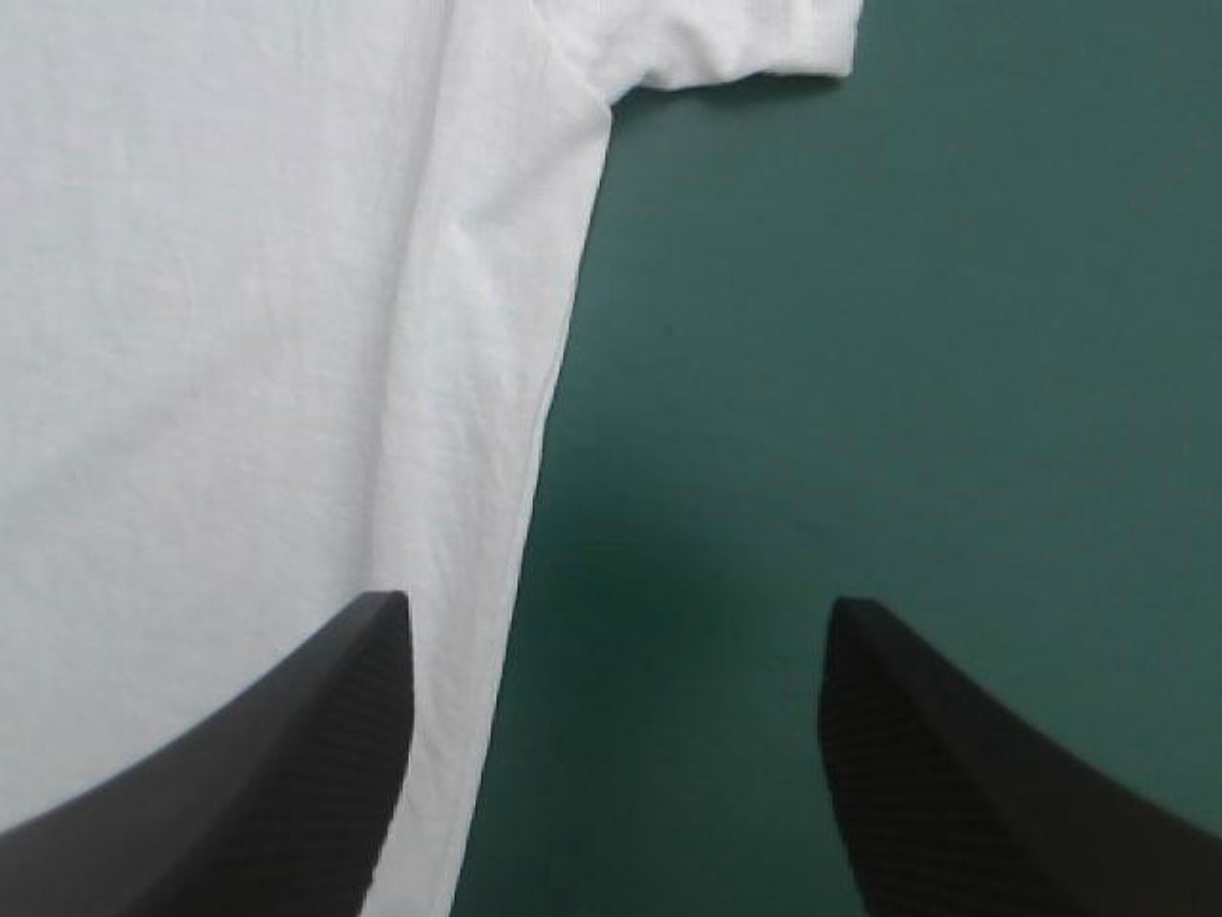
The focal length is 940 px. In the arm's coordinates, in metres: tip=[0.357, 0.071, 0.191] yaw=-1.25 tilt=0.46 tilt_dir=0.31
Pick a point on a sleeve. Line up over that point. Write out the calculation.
Sleeve: at (625, 42)
Going straight down, the gripper lands at: (608, 590)
Gap right in the image ~ 0.001 m
Gap up in the image ~ 0.136 m
Image right, in the arm's axes = (cos(yaw), sin(yaw)) = (cos(-1.25), sin(-1.25)) = (0.315, -0.949)
Image up, in the arm's axes = (-sin(yaw), cos(yaw)) = (0.949, 0.315)
Move = gap right * image right + gap up * image up = 0.001 * (0.315, -0.949) + 0.136 * (0.949, 0.315) = (0.129, 0.042) m
Target = tip + move = (0.357, 0.071) + (0.129, 0.042) = (0.486, 0.113) m
Distance to move = sqrt(0.129**2 + 0.042**2) = 0.136 m
Already lined up (within 0.02 m)? 0.136 >= 0.02, so no
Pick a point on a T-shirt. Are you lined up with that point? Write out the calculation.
T-shirt: at (294, 220)
Going straight down, the gripper lands at: (608, 590)
Gap right in the image ~ -0.079 m
Gap up in the image ~ 0.087 m
Image right, in the arm's axes = (cos(yaw), sin(yaw)) = (cos(-1.25), sin(-1.25)) = (0.315, -0.949)
Image up, in the arm's axes = (-sin(yaw), cos(yaw)) = (0.949, 0.315)
Move = gap right * image right + gap up * image up = -0.079 * (0.315, -0.949) + 0.087 * (0.949, 0.315) = (0.058, 0.102) m
Target = tip + move = (0.357, 0.071) + (0.058, 0.102) = (0.415, 0.173) m
Distance to move = sqrt(0.058**2 + 0.102**2) = 0.117 m
Lined up (within 0.02 m)? 0.117 >= 0.02, so no
